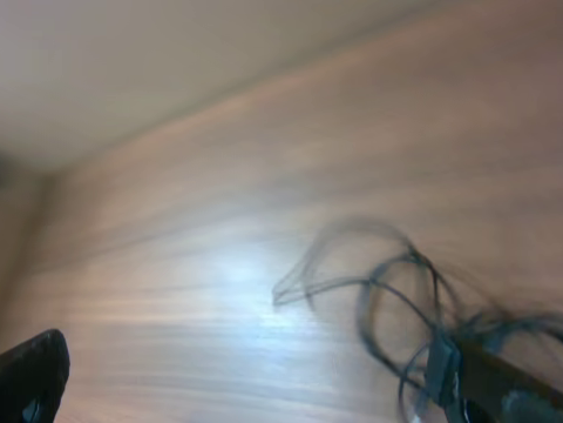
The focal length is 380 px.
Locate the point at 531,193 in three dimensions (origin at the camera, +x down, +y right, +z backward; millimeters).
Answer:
(-17, 229, -365)

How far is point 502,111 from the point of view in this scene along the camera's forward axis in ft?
1.334

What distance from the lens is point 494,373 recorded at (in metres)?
0.076

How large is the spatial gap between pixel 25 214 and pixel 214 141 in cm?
61.5

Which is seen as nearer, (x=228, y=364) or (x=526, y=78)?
(x=526, y=78)

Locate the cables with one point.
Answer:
[411,308]

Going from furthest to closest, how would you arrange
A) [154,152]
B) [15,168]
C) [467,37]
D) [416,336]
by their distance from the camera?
[15,168]
[154,152]
[467,37]
[416,336]

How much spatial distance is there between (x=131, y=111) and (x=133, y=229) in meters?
0.235

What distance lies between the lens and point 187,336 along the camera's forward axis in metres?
0.516

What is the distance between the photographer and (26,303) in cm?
78.0

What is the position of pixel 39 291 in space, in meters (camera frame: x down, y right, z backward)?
(0.172, -0.517, -0.771)

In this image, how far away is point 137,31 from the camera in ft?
1.797

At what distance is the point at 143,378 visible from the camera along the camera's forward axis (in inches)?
20.82

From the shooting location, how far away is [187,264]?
0.565 m

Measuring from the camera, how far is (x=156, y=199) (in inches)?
26.20

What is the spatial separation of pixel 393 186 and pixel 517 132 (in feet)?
0.419

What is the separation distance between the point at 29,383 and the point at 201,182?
55.6cm

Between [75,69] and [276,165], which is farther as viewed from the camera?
[75,69]
